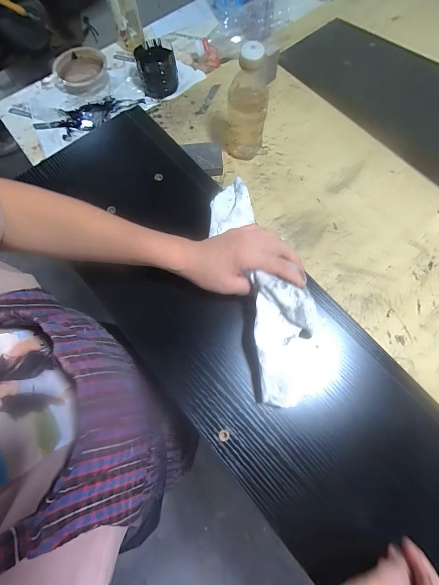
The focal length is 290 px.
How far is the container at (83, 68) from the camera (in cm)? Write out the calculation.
Edges: (52, 70), (107, 70)
Actual span ≈ 13.8 cm
Apparent span = 107 - 52 = 55 px
Distance from the camera = focal length * actual span / apparent span = 290 * 13.8 / 55 = 72.8 cm
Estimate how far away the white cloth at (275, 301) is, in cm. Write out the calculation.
Edges: (235, 179), (301, 401)
Actual span ≈ 29.0 cm
Apparent span = sqrt((301 - 235)^2 + (401 - 179)^2) = 232 px
Distance from the camera = focal length * actual span / apparent span = 290 * 29.0 / 232 = 36.2 cm
